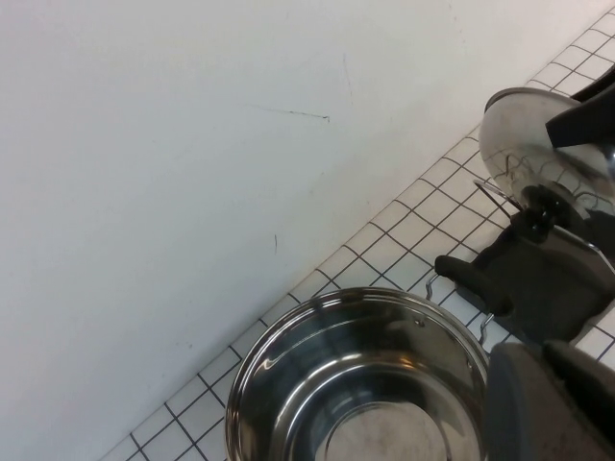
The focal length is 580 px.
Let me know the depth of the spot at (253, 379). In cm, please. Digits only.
55.8
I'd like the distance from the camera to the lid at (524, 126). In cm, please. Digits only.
50.5
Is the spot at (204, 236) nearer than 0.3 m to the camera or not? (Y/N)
N
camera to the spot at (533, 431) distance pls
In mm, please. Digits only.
78
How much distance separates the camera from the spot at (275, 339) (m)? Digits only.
0.574
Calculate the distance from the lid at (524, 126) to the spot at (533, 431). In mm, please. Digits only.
472
